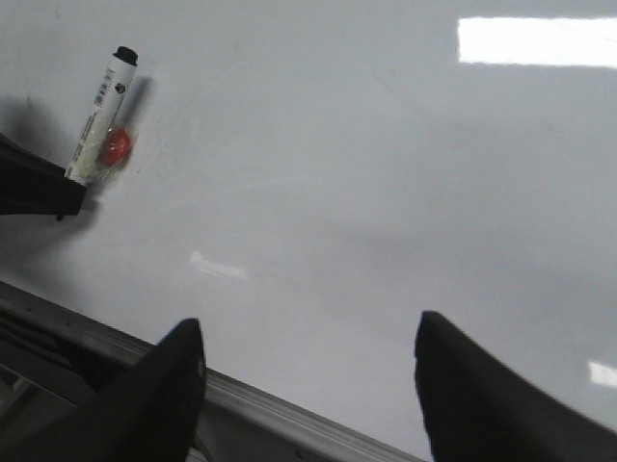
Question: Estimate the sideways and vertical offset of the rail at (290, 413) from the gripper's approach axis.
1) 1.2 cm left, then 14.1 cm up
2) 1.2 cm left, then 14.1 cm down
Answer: 2

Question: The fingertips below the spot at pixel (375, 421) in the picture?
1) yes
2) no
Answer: 2

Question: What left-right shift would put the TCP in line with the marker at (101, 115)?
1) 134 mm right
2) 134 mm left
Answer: 2

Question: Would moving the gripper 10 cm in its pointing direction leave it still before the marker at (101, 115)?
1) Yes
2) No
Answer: 1

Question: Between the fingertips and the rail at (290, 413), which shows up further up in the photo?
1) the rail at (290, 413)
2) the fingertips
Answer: 2

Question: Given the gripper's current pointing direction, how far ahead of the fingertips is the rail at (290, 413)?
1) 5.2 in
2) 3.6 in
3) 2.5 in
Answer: 1

